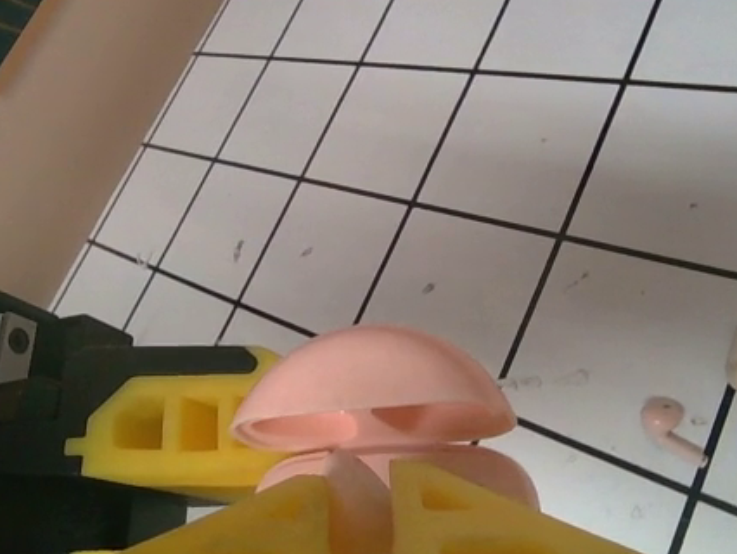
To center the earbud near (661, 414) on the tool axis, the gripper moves 14 cm to the right and 13 cm down.
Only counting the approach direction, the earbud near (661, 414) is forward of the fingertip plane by 17 cm.
